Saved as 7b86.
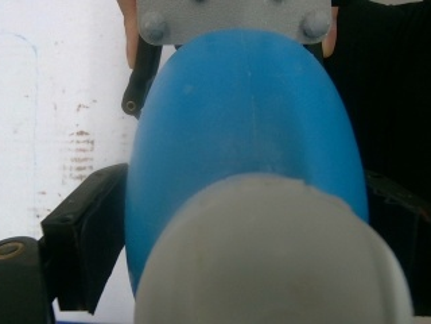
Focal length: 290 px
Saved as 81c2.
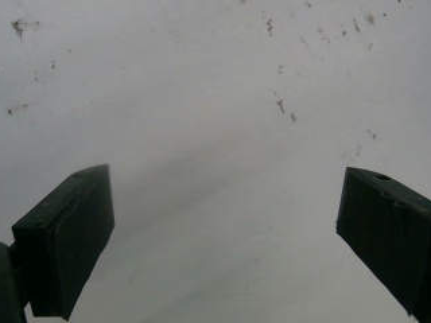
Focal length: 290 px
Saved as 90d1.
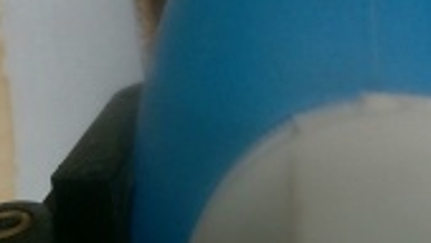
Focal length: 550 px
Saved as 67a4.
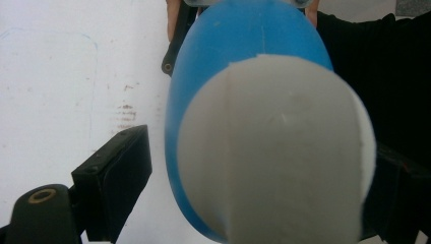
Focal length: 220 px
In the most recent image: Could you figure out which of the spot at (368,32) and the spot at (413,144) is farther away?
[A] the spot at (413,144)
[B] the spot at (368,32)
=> [B] the spot at (368,32)
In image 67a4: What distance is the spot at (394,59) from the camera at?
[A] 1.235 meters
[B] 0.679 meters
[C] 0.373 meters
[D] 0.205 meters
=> [C] 0.373 meters
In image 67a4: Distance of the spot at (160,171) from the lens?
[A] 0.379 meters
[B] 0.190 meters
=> [A] 0.379 meters
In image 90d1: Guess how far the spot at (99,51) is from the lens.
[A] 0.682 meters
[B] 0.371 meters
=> [B] 0.371 meters
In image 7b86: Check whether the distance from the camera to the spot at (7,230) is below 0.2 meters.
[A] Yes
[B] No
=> [B] No
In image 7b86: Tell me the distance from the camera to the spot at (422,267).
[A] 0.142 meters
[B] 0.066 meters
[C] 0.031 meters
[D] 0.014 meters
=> [B] 0.066 meters
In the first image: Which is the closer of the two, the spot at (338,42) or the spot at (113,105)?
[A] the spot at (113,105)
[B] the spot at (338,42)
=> [A] the spot at (113,105)
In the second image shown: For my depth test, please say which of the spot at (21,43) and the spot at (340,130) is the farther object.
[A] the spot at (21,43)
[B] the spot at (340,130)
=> [B] the spot at (340,130)
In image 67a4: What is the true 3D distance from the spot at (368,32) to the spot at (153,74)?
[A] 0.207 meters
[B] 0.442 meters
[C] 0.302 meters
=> [B] 0.442 meters
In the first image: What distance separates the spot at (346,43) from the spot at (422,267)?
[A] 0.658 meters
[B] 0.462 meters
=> [B] 0.462 meters
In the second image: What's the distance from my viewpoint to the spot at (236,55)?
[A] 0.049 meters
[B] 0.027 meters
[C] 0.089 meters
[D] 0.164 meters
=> [D] 0.164 meters
